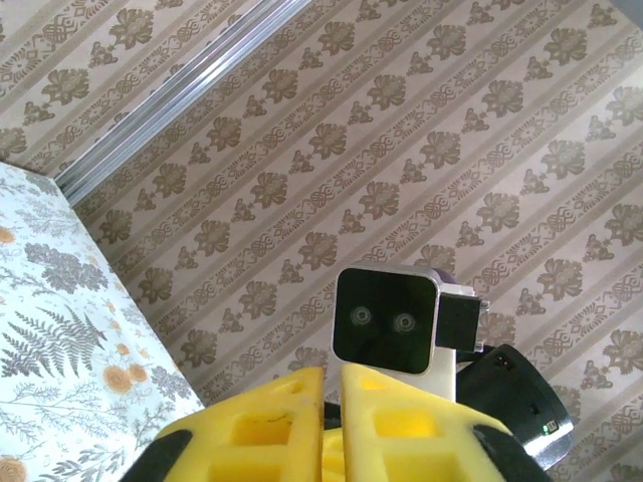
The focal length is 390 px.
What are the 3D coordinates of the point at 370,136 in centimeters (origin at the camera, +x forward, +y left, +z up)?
(68.6, -7.9, 18.5)

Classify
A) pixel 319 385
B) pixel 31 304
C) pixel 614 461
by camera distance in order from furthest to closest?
1. pixel 614 461
2. pixel 31 304
3. pixel 319 385

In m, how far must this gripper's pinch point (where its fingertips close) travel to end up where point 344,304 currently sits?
0.076

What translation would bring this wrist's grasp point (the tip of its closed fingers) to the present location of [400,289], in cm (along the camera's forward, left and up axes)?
(6.8, -2.9, 1.4)

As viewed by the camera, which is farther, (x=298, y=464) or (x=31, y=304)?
(x=31, y=304)

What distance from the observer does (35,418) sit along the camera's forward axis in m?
0.370

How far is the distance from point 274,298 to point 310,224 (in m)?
0.143

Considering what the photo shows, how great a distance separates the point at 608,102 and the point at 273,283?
630mm

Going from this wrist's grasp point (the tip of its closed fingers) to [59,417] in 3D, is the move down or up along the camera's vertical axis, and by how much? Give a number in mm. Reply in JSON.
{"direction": "down", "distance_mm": 143}

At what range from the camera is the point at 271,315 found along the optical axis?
0.671 meters

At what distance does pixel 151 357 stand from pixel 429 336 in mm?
538

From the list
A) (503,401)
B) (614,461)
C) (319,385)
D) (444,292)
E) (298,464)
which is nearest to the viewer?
(298,464)

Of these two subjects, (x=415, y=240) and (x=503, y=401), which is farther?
(x=415, y=240)

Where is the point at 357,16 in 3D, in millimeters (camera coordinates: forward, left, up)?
(713, -59, 414)

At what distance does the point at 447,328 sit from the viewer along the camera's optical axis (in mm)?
157

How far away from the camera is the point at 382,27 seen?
0.704m

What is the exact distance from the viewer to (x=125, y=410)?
0.468 metres

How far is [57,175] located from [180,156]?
226 mm

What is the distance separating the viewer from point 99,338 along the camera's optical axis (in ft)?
1.702

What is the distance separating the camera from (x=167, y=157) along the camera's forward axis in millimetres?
737

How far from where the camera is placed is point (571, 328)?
604mm

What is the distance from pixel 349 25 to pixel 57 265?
24.63 inches

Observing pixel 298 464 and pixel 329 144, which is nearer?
pixel 298 464

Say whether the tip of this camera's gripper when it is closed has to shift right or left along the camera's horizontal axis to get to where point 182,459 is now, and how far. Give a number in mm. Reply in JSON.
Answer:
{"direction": "left", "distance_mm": 24}

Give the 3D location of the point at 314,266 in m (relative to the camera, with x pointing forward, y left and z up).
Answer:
(0.672, 0.017, -0.043)

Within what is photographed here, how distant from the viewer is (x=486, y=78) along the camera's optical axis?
0.667m

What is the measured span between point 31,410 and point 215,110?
55.0 cm
